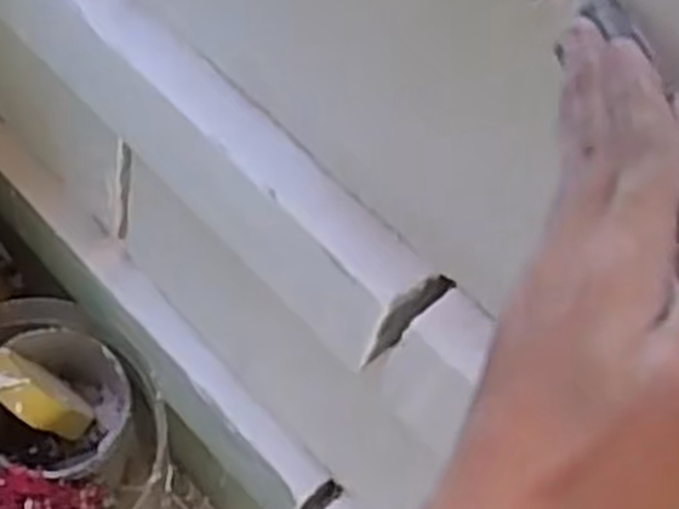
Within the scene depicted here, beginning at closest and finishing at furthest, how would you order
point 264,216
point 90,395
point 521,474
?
point 521,474 < point 264,216 < point 90,395

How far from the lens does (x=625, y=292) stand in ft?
0.91

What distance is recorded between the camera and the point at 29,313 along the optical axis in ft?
2.79

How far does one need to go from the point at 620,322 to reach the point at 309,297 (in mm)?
314

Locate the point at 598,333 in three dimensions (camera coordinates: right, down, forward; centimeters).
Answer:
(6.9, 2.2, 27.4)

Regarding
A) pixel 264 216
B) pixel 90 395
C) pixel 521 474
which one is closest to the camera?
pixel 521 474

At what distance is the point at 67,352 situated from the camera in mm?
949

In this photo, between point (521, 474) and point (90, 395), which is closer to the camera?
point (521, 474)

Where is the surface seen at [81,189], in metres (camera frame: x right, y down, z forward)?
(-0.235, -0.059, 0.853)

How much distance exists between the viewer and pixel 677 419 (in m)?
0.26

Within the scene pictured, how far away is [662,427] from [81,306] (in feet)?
2.25

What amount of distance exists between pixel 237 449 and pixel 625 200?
54.6 cm

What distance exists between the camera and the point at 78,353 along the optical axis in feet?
3.13

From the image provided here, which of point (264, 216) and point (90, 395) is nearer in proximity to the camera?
point (264, 216)

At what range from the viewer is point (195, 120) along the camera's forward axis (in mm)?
577

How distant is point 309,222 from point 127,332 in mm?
343

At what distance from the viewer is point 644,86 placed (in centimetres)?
32.0

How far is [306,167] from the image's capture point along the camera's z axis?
0.57m

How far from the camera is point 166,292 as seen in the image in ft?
2.66

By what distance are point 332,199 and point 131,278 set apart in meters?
0.33

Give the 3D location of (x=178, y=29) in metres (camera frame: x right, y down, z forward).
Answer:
(-0.102, -0.141, 0.604)

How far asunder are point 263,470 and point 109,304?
0.21 meters
